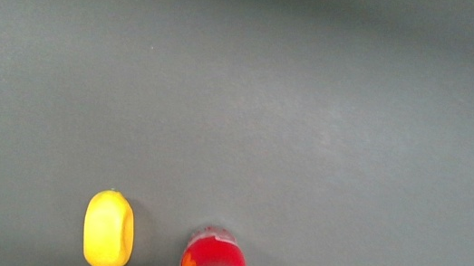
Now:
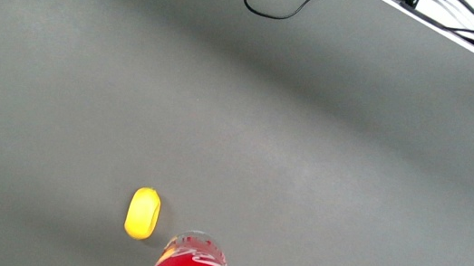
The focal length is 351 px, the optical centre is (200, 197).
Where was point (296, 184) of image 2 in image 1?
[326, 135]
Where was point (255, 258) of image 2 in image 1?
[291, 259]
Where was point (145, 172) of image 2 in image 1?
[100, 169]
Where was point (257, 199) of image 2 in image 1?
[275, 171]
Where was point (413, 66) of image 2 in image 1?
out of view
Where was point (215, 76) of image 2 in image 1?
[170, 7]
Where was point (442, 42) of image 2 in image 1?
out of view
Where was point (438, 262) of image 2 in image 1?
out of view
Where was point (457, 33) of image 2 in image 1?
out of view
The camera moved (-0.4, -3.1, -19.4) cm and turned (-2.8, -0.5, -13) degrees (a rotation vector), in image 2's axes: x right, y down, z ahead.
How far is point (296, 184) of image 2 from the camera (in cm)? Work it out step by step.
Match in image 1: (326, 135)
Lens distortion: small
With the camera's turn undone = (326, 135) rotated by (2.8, 0.5, 13) degrees = (343, 148)
Parallax in x = 343 - 296 = 47 px
Pixels from centre = 343 - 200 = 143 px
Depth = (focal length * move right - pixels from centre * move ahead) / parallax = (351 * (-0.4) - 143 * (-19.4)) / 47 = (-140.4 - (-2774.2)) / 47 = 2633.8 / 47 = 56.0 cm
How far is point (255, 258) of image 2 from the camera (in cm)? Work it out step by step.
Match in image 1: (291, 259)
Lens distortion: small
With the camera's turn undone = (291, 259) rotated by (2.8, 0.5, 13) degrees = (279, 261)
Parallax in x = 279 - 255 = 24 px
Pixels from centre = 279 - 200 = 79 px
Depth = (focal length * move right - pixels from centre * move ahead) / parallax = (351 * (-0.4) - 79 * (-19.4)) / 24 = (-140.4 - (-1532.6)) / 24 = 1392.2 / 24 = 58.0 cm
